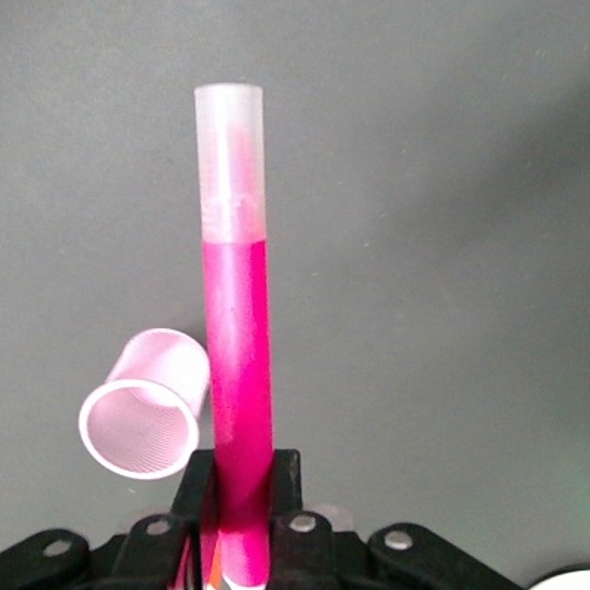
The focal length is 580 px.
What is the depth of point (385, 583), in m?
0.106
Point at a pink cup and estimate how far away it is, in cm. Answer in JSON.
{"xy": [138, 426], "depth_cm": 50.0}
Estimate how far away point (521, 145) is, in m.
0.442
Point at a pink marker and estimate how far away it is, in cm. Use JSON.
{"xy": [229, 141], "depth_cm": 13.2}
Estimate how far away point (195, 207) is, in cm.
47.0
